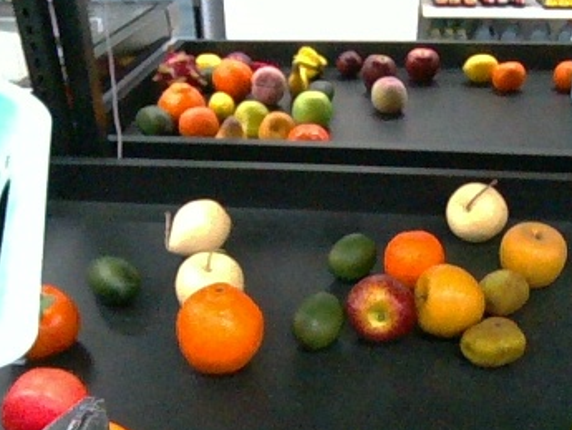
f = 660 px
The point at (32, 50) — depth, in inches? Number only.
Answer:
41.9
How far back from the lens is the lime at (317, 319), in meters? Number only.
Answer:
0.763
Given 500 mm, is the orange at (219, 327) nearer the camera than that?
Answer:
No.
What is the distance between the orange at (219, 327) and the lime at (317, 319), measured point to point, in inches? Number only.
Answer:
4.8
